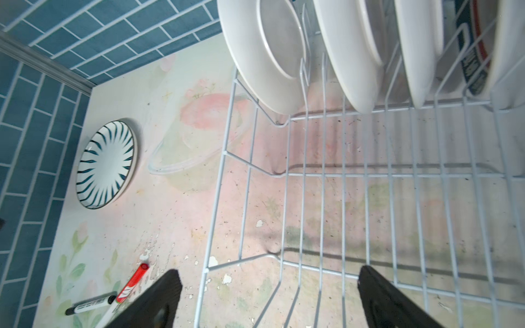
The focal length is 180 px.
Q: How far ahead along the tool axis is the dish rack near (476, 171) from the TCP? Roughly is fine.
A: 12 cm
Q: Must the jaws be moved left so they line up with the dish rack near (476, 171)? (Y/N)
A: N
